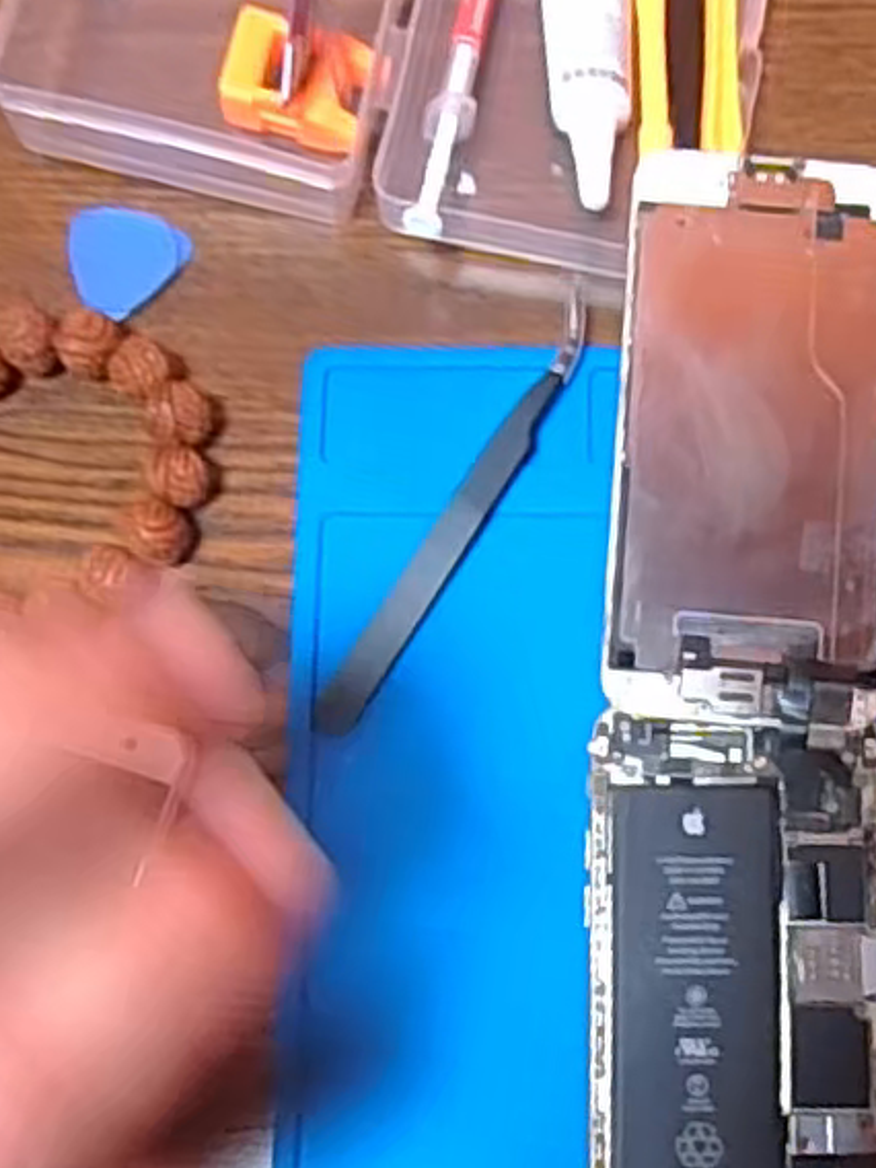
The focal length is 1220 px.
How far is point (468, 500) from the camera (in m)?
0.282
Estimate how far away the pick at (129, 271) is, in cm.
30.2
